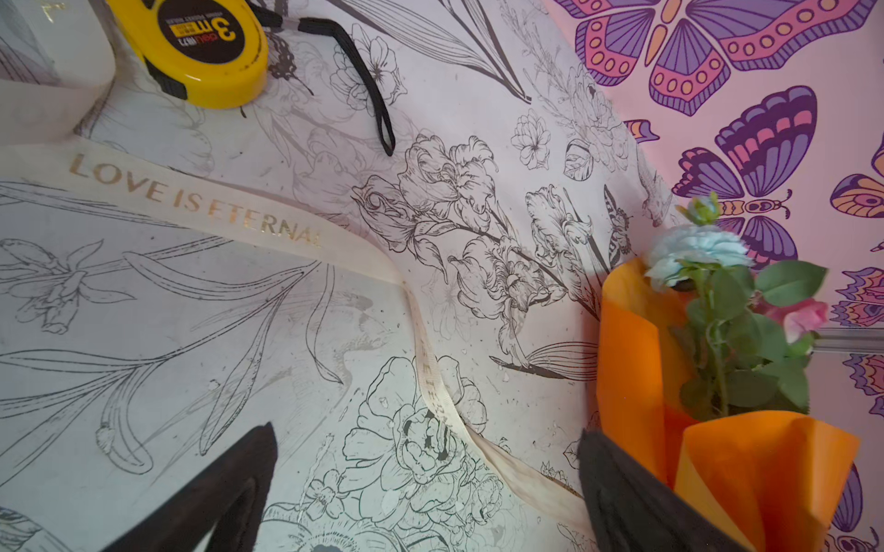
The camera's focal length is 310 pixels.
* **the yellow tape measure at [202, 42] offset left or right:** 10.4 centimeters left
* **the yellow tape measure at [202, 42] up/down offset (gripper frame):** 11.2 centimeters up
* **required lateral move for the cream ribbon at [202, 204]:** left
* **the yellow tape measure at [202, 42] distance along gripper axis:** 11.9 centimeters
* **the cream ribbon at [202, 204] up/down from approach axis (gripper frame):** 4.3 centimeters up
